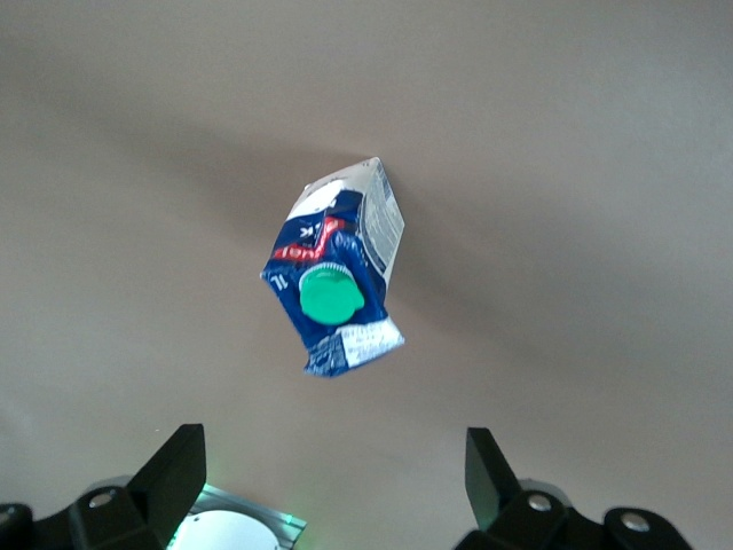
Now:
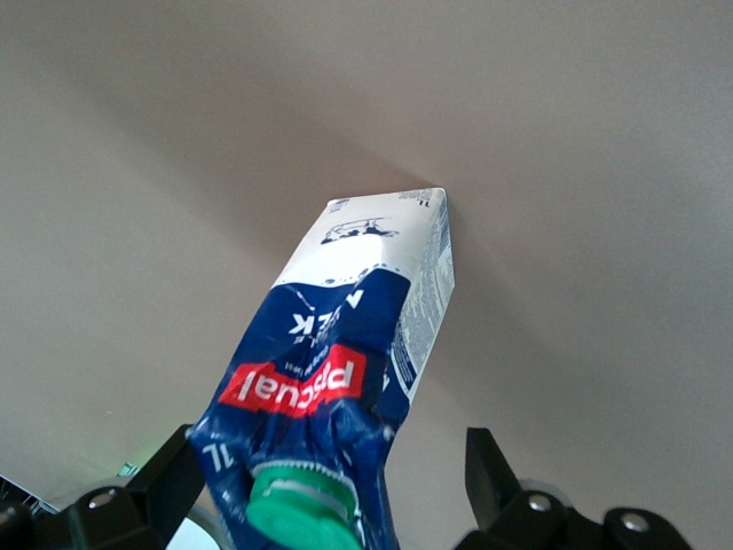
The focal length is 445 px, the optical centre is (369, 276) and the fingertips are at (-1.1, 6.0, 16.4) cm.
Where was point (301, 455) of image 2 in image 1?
[321, 262]
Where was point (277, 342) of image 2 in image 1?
[295, 239]
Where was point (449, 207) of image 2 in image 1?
[386, 171]
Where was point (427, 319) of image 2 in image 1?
[386, 236]
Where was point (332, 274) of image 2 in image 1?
[317, 206]
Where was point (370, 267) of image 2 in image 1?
[337, 192]
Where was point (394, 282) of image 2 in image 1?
[353, 194]
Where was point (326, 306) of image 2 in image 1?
[318, 220]
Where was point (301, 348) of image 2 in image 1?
[309, 239]
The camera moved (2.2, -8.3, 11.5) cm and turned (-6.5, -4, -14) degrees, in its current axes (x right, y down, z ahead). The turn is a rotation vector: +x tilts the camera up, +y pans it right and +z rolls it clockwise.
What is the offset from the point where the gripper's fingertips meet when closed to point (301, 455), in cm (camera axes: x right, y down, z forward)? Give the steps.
Same point in image 1: (321, 262)
Lens distortion: small
Corrected for the turn = (321, 262) rotated by (6.5, 4, 14) degrees = (363, 204)
Parallax in y = 204 - 455 = -251 px
Pixels from centre = 204 - 276 = -72 px
Depth = (focal length * move down - pixels from centre * move ahead) / parallax = (445 * (-8.3) - (-72) * 11.5) / (-251) = (-3693.5 - (-828)) / (-251) = -2865.5 / (-251) = 11.4 cm
Right of the camera = (x - centre x) * depth / focal length = (301 - 369) * 11.4 / 445 = -1.7 cm
Down from the camera = (y - centre y) * depth / focal length = (455 - 276) * 11.4 / 445 = 4.6 cm
Offset = (right, down, depth) - fingertips = (-1.7, 4.6, 11.4) - (-1.1, 6.0, 16.4) = (-0.6, -1.4, -5.0) cm
Between the fingers? no
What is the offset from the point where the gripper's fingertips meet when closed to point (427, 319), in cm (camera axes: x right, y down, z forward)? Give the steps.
Same point in image 1: (386, 236)
Lens distortion: small
Corrected for the turn = (386, 236) rotated by (6.5, 4, 14) degrees = (433, 194)
Parallax in y = 194 - 319 = -125 px
Pixels from centre = 194 - 276 = -82 px
Depth = (focal length * move down - pixels from centre * move ahead) / parallax = (445 * (-8.3) - (-82) * 11.5) / (-125) = (-3693.5 - (-943)) / (-125) = -2750.5 / (-125) = 22.0 cm
Right of the camera = (x - centre x) * depth / focal length = (427 - 369) * 22.0 / 445 = 2.9 cm
Down from the camera = (y - centre y) * depth / focal length = (319 - 276) * 22.0 / 445 = 2.1 cm
Offset = (right, down, depth) - fingertips = (2.9, 2.1, 22.0) - (-1.1, 6.0, 16.4) = (4.0, -3.9, 5.6) cm
Between the fingers? no
